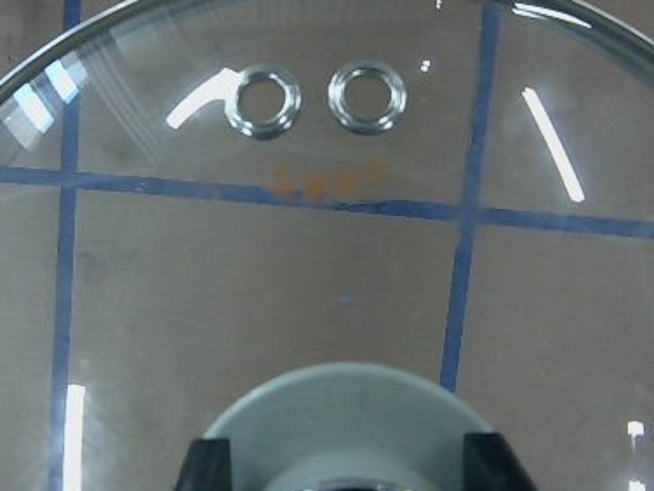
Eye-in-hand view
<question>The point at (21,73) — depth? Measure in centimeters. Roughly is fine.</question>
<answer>19cm</answer>
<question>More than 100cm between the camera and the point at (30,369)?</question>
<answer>no</answer>
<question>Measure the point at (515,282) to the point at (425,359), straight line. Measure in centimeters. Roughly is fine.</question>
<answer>7cm</answer>
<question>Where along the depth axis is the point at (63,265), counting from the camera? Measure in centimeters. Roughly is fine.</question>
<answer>43cm</answer>
